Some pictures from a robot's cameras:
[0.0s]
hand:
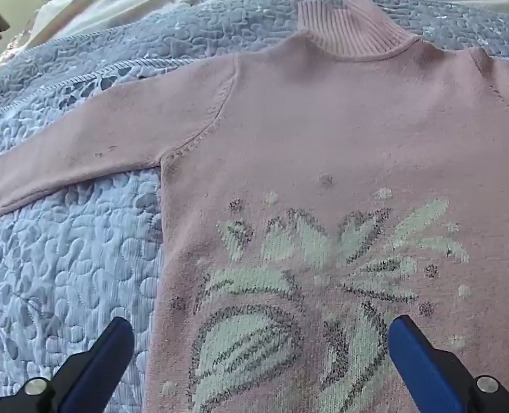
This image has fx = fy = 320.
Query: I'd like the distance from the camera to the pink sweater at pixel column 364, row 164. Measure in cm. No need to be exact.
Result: around 29 cm
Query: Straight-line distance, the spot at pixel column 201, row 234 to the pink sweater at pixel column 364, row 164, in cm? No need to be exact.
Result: around 17 cm
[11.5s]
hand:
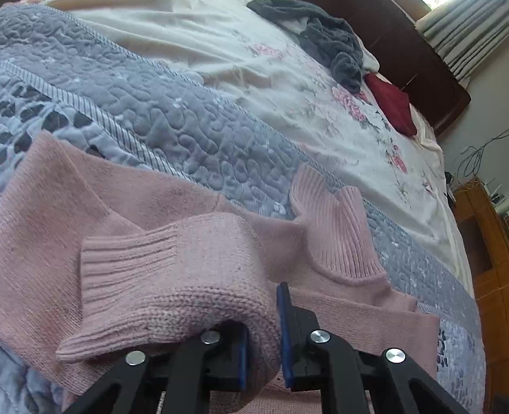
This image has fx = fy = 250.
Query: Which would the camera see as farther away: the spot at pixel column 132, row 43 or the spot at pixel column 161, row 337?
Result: the spot at pixel column 132, row 43
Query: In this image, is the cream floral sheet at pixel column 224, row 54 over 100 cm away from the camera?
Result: no
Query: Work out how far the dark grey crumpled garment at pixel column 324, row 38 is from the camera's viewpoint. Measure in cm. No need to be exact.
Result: around 76 cm
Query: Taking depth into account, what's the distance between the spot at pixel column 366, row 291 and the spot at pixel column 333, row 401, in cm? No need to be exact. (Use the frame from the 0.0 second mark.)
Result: around 9 cm
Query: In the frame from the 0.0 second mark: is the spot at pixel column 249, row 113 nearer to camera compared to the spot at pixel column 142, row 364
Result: no
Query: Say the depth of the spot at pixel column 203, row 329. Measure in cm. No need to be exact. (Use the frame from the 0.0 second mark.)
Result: around 23 cm
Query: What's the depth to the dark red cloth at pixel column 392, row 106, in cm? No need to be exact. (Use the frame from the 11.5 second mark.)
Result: around 93 cm
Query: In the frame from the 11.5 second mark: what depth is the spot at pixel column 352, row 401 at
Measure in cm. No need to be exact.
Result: around 4 cm
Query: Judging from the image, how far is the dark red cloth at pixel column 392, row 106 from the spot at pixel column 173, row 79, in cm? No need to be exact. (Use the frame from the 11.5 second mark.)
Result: around 101 cm
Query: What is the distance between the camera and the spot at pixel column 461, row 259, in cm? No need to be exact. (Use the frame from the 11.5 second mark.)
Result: around 66 cm
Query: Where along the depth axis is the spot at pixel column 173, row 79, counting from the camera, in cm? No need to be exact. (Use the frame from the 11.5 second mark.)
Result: around 28 cm
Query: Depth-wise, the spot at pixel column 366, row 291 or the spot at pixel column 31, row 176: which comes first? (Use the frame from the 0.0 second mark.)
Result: the spot at pixel column 366, row 291
